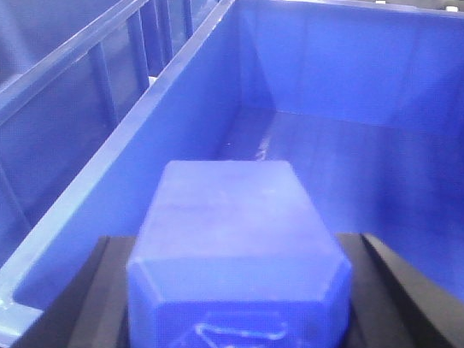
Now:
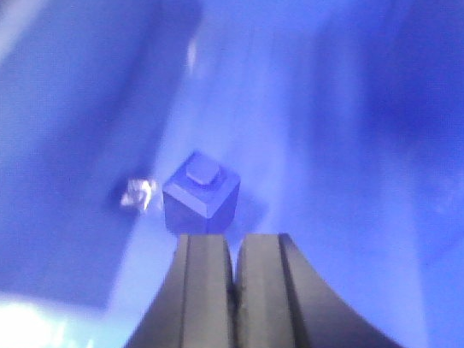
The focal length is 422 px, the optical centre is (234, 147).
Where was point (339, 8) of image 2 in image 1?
[403, 105]
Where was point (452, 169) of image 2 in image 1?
out of view
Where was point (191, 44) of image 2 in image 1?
[266, 133]
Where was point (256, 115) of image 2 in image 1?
[324, 198]
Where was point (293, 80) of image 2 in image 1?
[359, 169]
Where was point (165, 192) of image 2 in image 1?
hidden
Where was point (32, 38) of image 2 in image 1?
[149, 128]
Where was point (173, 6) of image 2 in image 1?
[251, 101]
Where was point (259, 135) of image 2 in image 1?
[327, 217]
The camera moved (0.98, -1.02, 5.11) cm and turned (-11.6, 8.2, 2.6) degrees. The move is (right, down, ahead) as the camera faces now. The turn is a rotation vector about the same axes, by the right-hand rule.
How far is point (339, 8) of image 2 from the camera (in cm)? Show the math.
Match in image 1: (403, 105)
Lens distortion: small
Corrected for the turn = (403, 105) rotated by (11.6, -8.2, -2.6) degrees = (338, 13)
Disparity in y = 13 - 8 = 5 px, too small to triangulate
Depth by eye ~ 54.0 cm
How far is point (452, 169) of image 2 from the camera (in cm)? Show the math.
Match in image 1: out of view, so can't triangulate
Depth by eye ~ 35.0 cm
